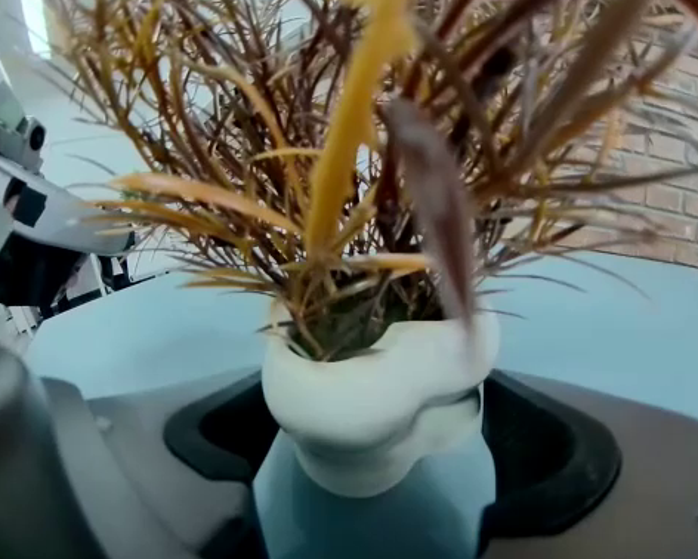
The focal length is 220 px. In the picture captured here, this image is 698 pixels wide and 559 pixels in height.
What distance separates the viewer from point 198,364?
0.17 m

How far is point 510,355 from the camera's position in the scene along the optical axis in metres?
0.14

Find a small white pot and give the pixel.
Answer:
(377,400)

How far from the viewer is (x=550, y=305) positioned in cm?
18.2

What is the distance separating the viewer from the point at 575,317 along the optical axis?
0.16m

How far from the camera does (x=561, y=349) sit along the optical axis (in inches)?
5.08

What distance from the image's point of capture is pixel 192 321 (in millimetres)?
241
